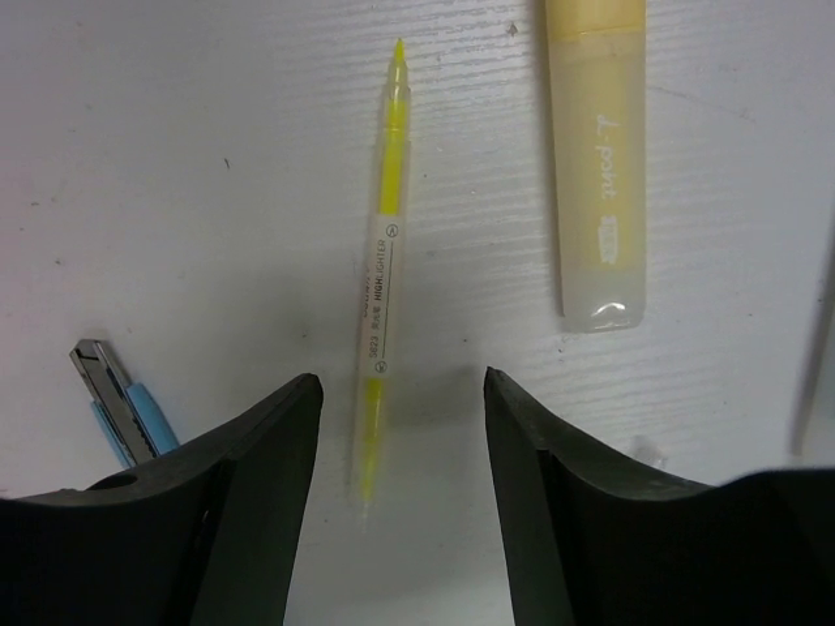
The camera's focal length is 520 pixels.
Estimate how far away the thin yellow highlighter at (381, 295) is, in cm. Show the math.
True size ≈ 14.3 cm
Opposite edges: (361, 510), (404, 50)
Apparent size = √((404 − 361)² + (510 − 50)²) = 462 px
Depth = focal length × true size ÷ apparent size = 520 × 14.3 ÷ 462 = 16.1 cm
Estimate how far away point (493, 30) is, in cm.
13.8
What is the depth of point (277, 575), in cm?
10.2
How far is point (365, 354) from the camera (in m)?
0.160
